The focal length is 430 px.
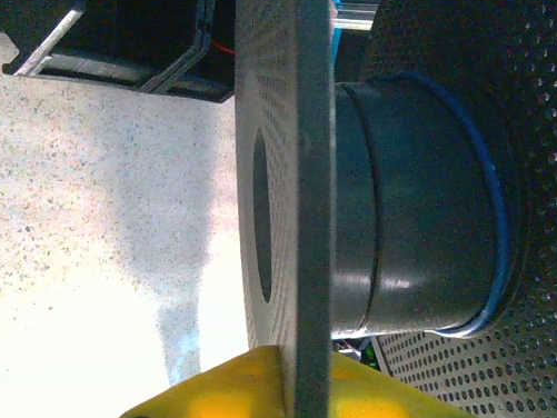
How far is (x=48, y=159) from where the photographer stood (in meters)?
0.327

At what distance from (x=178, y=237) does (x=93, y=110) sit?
0.628ft

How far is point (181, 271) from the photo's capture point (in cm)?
52.8

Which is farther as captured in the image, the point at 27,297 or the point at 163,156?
the point at 163,156

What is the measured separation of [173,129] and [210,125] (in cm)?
7.1

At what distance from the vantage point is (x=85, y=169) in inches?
14.21

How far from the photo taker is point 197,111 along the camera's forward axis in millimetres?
491

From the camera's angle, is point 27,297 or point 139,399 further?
point 139,399

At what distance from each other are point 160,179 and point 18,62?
0.690 feet

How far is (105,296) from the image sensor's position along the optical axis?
41.4 cm

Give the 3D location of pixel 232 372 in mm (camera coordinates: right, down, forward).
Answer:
(-8, 29, 77)

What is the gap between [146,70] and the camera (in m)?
0.338

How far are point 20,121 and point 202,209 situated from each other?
26.3 cm

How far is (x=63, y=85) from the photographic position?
326 millimetres

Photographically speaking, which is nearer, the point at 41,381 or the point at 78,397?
the point at 41,381

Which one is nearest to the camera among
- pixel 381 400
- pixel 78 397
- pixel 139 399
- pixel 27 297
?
pixel 381 400

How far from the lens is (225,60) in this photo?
17.49 inches

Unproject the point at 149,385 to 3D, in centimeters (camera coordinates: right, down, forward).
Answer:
(-15.3, 20.9, 51.4)

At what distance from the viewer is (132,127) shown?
402 millimetres

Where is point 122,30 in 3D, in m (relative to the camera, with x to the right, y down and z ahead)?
(-0.124, -0.143, 0.350)

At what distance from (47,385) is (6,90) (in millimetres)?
243

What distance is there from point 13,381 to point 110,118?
22.4 cm

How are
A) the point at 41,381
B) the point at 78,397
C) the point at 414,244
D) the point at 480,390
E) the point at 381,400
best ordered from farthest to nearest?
the point at 78,397 > the point at 41,381 > the point at 480,390 > the point at 414,244 > the point at 381,400
